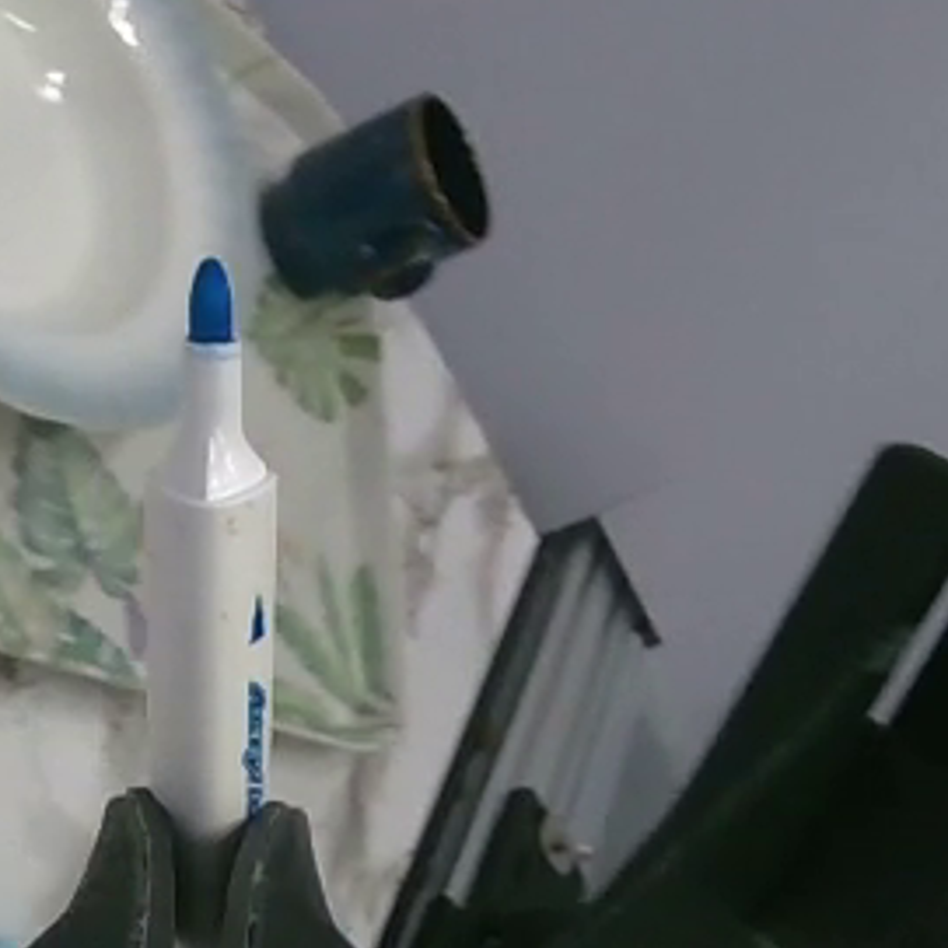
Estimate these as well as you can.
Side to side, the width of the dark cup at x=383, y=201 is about 9.4 centimeters.
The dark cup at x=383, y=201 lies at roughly 53.8 centimeters from the camera.
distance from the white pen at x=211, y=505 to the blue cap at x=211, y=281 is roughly 2.0 centimeters
